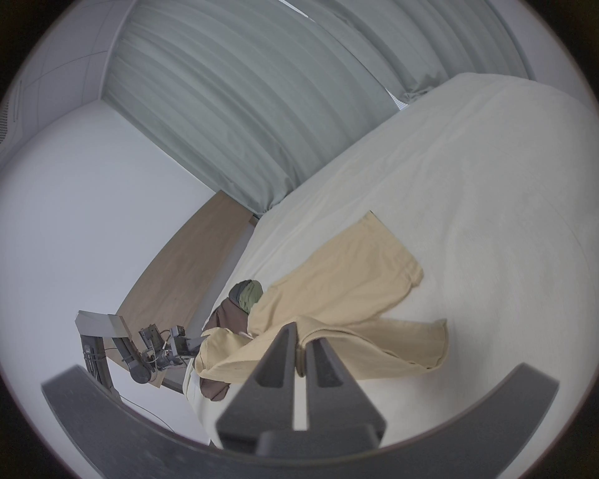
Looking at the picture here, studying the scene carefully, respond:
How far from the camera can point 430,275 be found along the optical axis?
0.639 feet

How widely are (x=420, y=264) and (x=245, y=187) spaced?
140.9cm

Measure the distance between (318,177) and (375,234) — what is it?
779mm

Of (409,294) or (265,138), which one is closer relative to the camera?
(409,294)

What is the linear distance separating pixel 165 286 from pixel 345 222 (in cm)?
104.5

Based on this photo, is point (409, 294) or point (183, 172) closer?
point (409, 294)

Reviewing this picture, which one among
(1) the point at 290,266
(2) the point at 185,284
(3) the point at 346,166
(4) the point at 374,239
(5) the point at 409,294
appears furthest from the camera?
(2) the point at 185,284

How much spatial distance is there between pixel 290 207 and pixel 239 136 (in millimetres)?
705

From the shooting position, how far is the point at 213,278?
1.016 metres

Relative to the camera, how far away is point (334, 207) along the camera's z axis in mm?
563

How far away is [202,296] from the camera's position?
90.6 centimetres

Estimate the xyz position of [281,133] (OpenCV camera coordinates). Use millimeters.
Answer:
(-121, -741, 1004)

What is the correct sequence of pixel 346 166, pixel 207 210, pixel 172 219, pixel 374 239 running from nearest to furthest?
pixel 374 239 < pixel 346 166 < pixel 172 219 < pixel 207 210

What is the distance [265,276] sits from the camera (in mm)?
638

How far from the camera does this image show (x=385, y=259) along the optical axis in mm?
275

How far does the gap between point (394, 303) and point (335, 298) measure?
0.372 feet

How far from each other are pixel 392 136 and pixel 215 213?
4.335ft

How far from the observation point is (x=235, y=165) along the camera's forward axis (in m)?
1.231

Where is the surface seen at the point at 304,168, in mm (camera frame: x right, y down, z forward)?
(39, -541, 1168)

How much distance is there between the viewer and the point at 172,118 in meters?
0.933

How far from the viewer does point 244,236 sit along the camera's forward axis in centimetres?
135.3

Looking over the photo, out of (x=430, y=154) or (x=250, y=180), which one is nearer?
(x=430, y=154)

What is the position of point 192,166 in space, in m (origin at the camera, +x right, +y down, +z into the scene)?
(-0.951, -0.656, 1.214)
